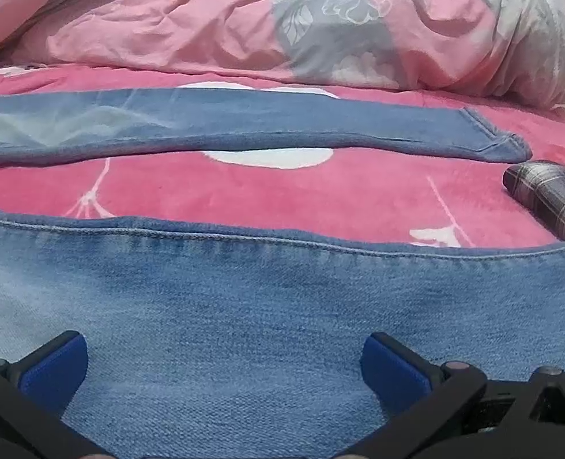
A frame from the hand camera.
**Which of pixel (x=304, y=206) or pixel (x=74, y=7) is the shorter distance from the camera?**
Pixel (x=304, y=206)

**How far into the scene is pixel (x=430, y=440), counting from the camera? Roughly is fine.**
7 cm

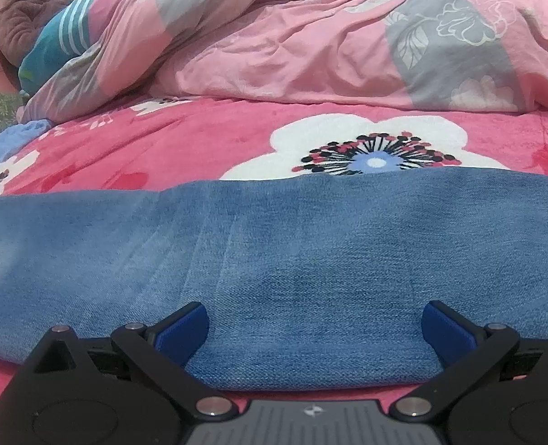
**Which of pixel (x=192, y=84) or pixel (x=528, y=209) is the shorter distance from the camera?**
Pixel (x=528, y=209)

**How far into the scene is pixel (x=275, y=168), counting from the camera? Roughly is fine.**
29 cm

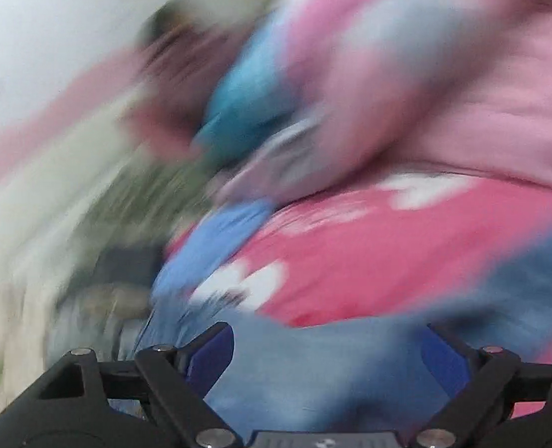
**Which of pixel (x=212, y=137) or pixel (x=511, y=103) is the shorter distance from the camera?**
Pixel (x=511, y=103)

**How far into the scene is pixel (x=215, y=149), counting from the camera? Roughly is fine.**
77 cm

